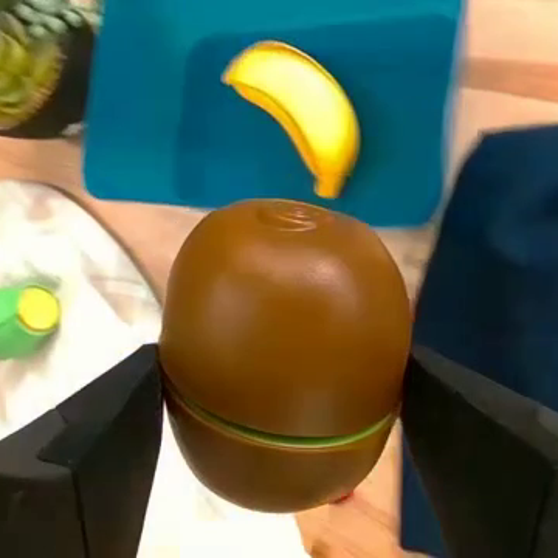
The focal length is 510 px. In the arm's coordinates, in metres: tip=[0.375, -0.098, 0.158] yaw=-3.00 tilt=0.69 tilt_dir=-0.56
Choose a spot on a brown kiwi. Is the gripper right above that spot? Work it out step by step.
Brown kiwi: at (285, 372)
Where the gripper would land: (288, 365)
Error right in the image ≈ 0.011 m
Error up in the image ≈ 0.001 m
Image right, in the arm's axes = (cos(yaw), sin(yaw)) = (cos(-3.00), sin(-3.00)) = (-0.990, -0.141)
Image up, in the arm's axes = (-sin(yaw), cos(yaw)) = (0.141, -0.990)
Move = error right × image right + error up × image up = 0.011 × (-0.990, -0.141) + 0.001 × (0.141, -0.990) = (-0.011, -0.003) m
Target = tip + move = (0.375, -0.098) + (-0.011, -0.003) = (0.364, -0.101) m
Distance to move = √((-0.011)² + (-0.003)²) = 0.011 m
Lined up (within 0.02 m)? 0.011 < 0.02, so yes
